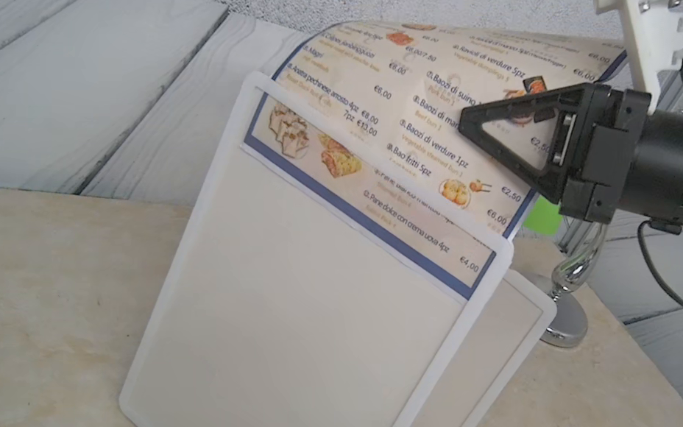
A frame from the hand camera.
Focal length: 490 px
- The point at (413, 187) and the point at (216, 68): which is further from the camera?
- The point at (216, 68) is farther.
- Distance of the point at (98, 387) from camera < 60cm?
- yes
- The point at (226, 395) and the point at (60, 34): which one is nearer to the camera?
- the point at (226, 395)
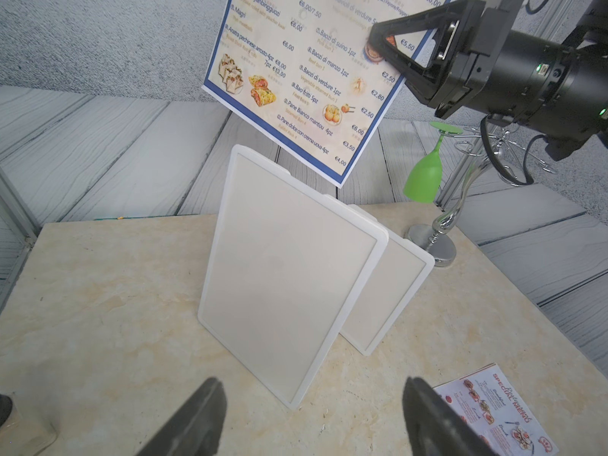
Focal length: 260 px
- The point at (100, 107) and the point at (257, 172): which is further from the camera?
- The point at (100, 107) is farther.
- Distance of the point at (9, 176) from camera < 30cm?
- no
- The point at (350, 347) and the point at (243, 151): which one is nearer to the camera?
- the point at (243, 151)
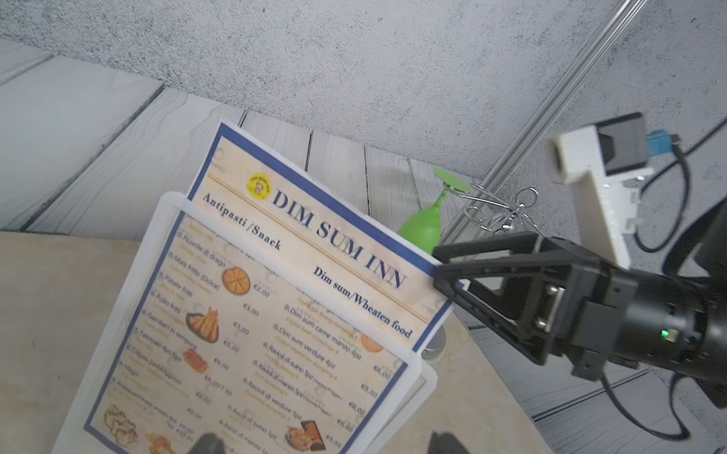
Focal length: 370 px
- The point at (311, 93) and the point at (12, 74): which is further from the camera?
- The point at (311, 93) is farther.
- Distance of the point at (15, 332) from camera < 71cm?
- yes
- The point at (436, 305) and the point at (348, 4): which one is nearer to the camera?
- the point at (436, 305)
